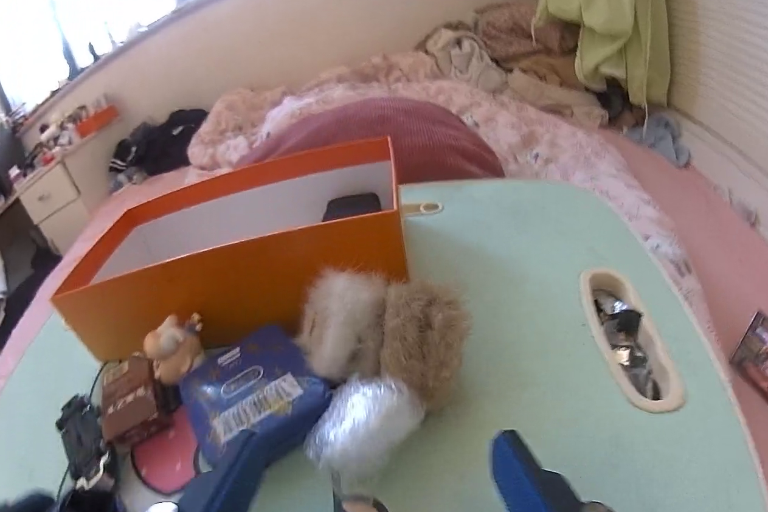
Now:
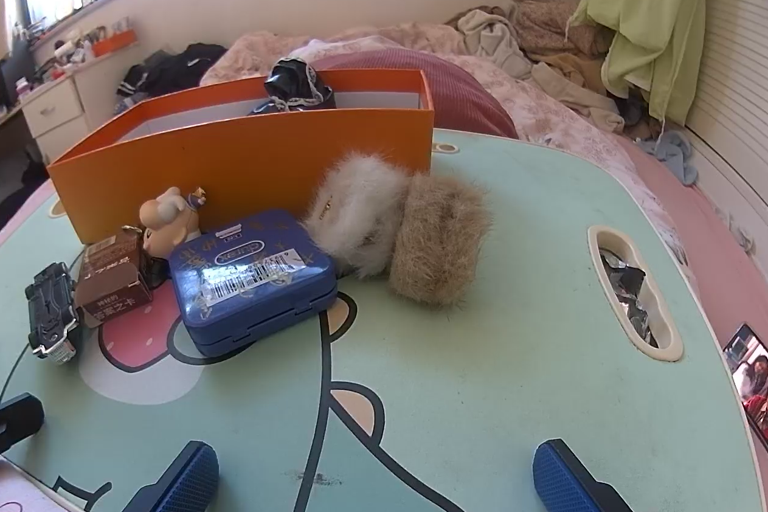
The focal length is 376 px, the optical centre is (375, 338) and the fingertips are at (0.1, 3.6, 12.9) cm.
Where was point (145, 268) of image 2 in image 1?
[160, 393]
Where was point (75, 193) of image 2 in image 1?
[79, 318]
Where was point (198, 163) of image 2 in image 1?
[188, 289]
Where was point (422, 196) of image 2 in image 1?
[398, 312]
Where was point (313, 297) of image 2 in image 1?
[314, 419]
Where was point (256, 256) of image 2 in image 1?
[257, 385]
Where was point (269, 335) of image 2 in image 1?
[282, 456]
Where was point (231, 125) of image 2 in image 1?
[211, 254]
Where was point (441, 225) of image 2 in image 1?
[421, 339]
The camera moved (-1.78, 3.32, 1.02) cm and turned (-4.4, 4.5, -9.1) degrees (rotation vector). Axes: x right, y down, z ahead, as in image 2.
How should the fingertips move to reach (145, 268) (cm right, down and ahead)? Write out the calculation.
Match in image 1: (160, 393)
Lens distortion: too large to triangulate
Depth by eye ≈ 16.1 cm
Right of the camera ≈ -11.6 cm
Down from the camera ≈ -3.5 cm
Offset = (right, down, depth) - fingertips = (-11.6, -3.5, 16.1) - (0.1, 3.6, 12.9) = (-11.7, -7.1, 3.2) cm
Between the fingers? no
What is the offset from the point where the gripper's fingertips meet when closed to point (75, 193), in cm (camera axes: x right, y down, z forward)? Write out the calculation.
Match in image 1: (79, 318)
Lens distortion: too large to triangulate
Depth by eye ≈ 16.6 cm
Right of the camera ≈ -18.9 cm
Down from the camera ≈ -9.1 cm
Offset = (right, down, depth) - fingertips = (-18.9, -9.1, 16.6) - (0.1, 3.6, 12.9) = (-19.0, -12.7, 3.7) cm
Between the fingers? no
